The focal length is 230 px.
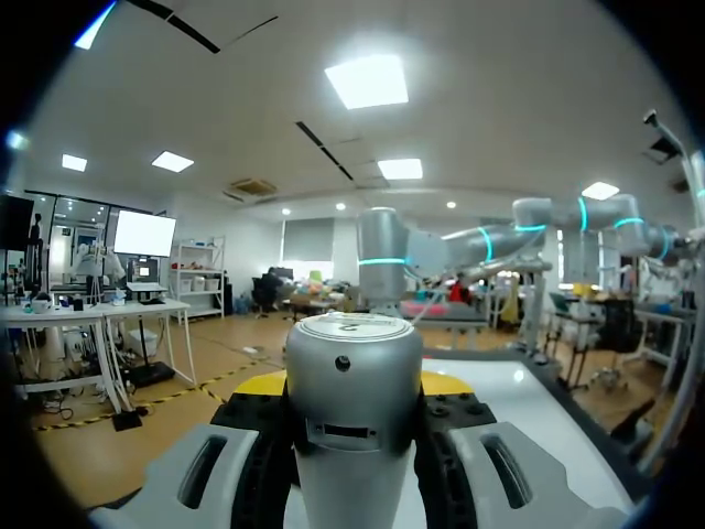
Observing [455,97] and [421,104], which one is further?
[421,104]

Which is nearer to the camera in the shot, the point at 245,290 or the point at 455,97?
the point at 455,97

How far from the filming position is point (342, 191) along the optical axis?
4.199 metres

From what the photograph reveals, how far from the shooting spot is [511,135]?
6.170 ft

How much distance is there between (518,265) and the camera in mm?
1681

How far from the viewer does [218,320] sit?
392.5 cm

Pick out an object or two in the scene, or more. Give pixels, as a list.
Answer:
- probe [353, 386]

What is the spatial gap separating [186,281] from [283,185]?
100.66 inches

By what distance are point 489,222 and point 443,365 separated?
4881 millimetres

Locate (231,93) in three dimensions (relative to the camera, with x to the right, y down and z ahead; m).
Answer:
(-1.162, -1.656, 1.434)

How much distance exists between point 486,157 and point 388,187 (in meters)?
1.869

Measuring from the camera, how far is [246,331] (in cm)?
350.6

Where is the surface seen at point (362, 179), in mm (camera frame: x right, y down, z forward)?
(85, -1573, 3712)

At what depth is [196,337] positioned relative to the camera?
270.0 cm

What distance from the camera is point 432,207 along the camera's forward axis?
454.9 centimetres

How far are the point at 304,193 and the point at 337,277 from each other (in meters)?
1.961

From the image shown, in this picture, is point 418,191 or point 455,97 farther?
point 418,191

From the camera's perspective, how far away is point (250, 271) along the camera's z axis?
200.63 inches
